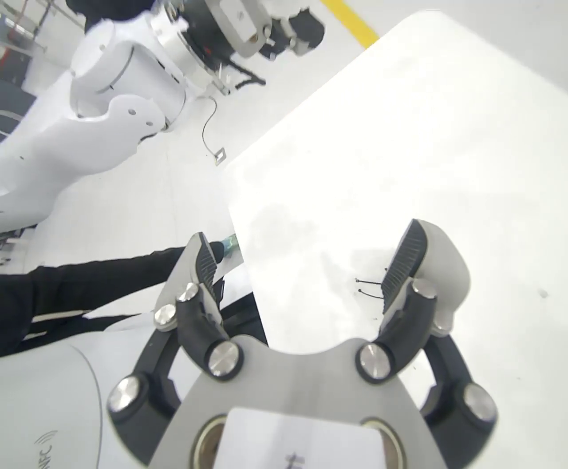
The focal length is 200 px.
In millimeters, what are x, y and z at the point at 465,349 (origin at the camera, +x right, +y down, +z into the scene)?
(218, 173, 263)

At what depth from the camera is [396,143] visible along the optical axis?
358 mm

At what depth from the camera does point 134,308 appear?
1623 mm

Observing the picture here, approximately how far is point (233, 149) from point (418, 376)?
1.64 m

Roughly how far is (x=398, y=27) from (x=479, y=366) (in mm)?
597

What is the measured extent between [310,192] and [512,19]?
140.3 cm

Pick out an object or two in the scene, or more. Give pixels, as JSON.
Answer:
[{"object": "zip tie", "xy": [370, 282]}]

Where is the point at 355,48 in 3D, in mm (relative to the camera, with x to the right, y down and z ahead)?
(342, -1071, 1242)

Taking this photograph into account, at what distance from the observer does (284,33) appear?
0.24m

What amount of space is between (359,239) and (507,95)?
0.31 metres

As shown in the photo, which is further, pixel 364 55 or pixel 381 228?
pixel 364 55

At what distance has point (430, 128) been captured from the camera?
0.34 meters

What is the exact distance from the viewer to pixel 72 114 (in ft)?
0.73

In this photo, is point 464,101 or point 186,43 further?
point 464,101

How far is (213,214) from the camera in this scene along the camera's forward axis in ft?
5.03

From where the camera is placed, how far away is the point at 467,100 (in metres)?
0.32

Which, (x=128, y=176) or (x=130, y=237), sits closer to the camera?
(x=130, y=237)

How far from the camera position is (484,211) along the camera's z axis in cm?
28.3
